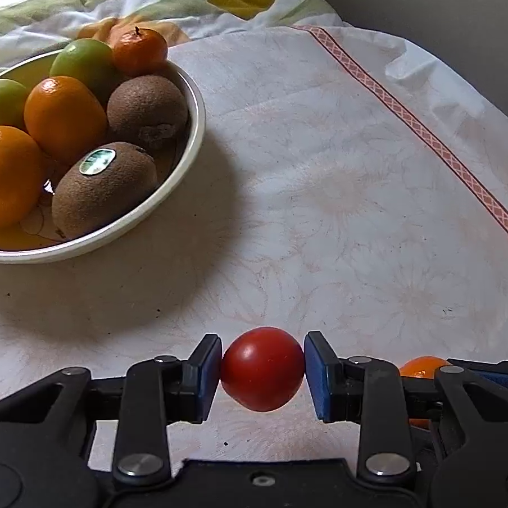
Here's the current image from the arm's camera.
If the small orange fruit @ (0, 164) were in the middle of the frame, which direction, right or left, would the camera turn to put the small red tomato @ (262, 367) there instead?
right
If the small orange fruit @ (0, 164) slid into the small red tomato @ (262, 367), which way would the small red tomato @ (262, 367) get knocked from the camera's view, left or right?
right
